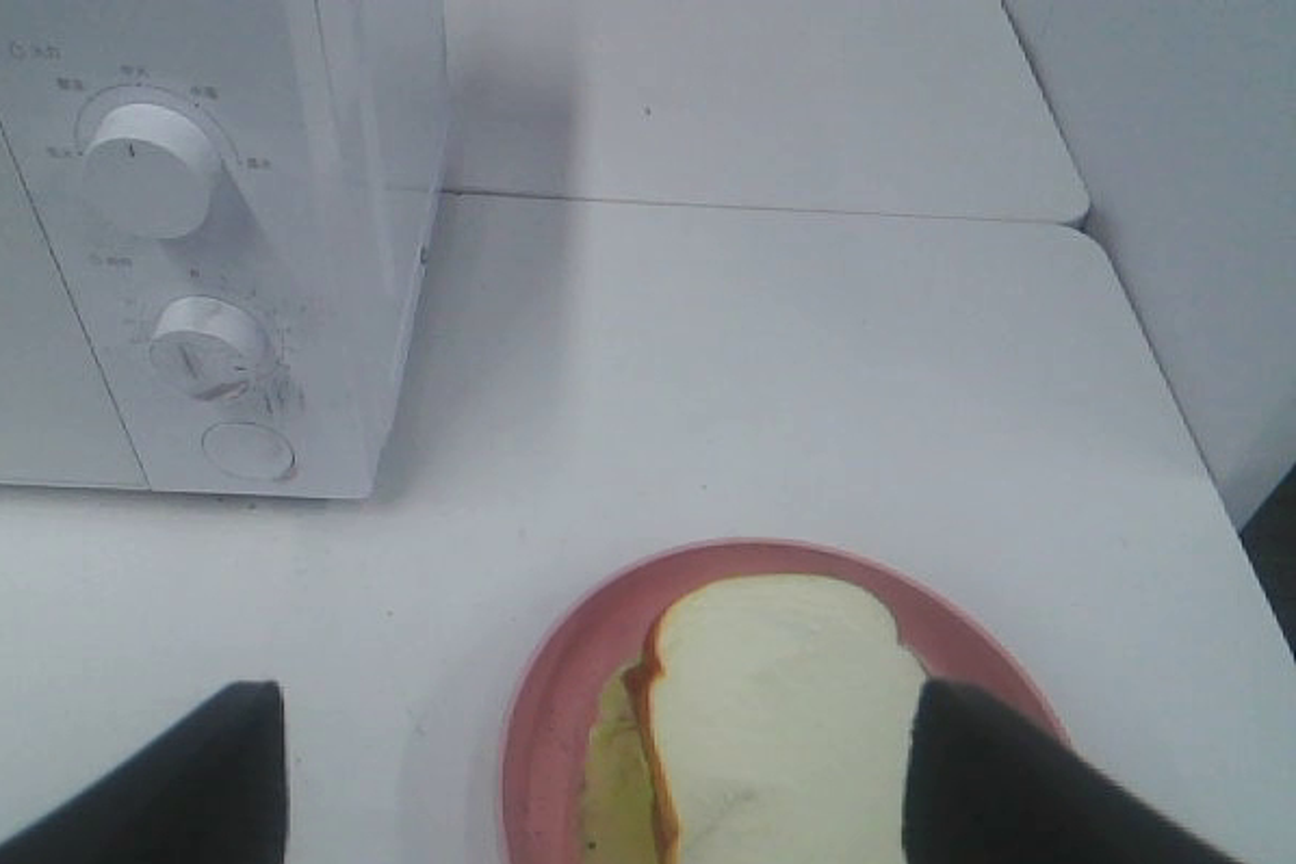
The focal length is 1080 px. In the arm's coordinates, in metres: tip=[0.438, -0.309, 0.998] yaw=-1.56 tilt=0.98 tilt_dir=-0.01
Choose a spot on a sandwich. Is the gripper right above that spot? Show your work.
Sandwich: pixel (787, 767)
Going straight down, the gripper lands: below the image
Error right in the image: about 0.075 m
Error up in the image: about 0.083 m
Image right, in the arm's axes = (cos(yaw), sin(yaw)) = (cos(-1.56), sin(-1.56)) = (0.011, -1.000)
Image up, in the arm's axes = (-sin(yaw), cos(yaw)) = (1.000, 0.011)
Move = error right * image right + error up * image up = 0.075 * (0.011, -1.000) + 0.083 * (1.000, 0.011) = (0.084, -0.074) m
Goal = tip + move = (0.438, -0.309) + (0.084, -0.074) = (0.522, -0.383) m
Length of the move = sqrt(0.084^2 + (-0.074)^2) = 0.112 m
Lined up (within 0.02 m)? 0.112 >= 0.02, so no
